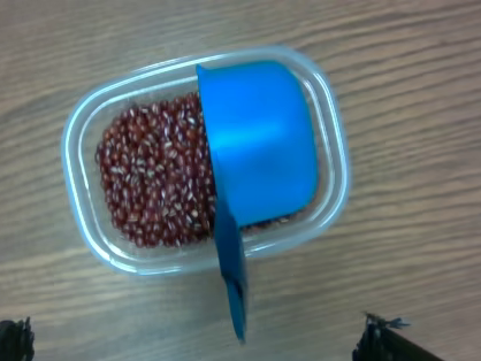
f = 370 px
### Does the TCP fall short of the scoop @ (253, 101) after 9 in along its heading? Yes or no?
No.

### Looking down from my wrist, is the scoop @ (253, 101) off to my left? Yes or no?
No.

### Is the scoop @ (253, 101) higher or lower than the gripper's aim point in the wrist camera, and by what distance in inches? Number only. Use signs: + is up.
1.7

